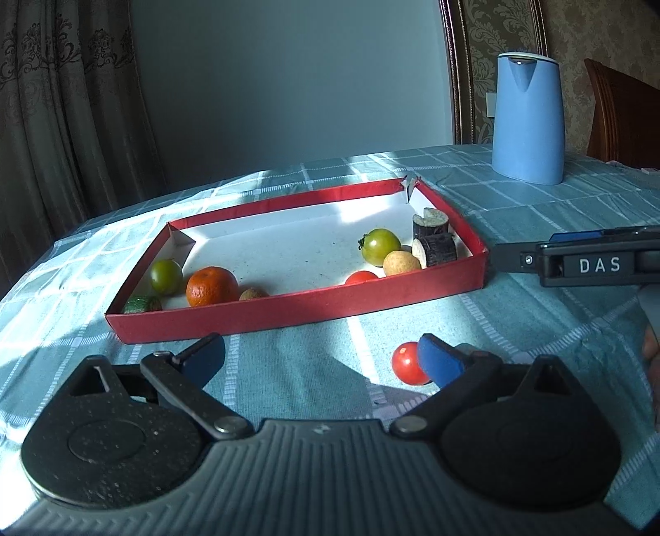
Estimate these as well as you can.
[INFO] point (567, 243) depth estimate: 10.6 centimeters.
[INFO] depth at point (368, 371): 18.1 centimeters.
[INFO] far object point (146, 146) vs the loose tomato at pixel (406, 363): Point (146, 146).
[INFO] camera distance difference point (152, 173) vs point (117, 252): 79.5 centimeters.
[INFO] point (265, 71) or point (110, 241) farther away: Point (265, 71).
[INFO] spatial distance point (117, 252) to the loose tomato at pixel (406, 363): 43.2 centimeters.
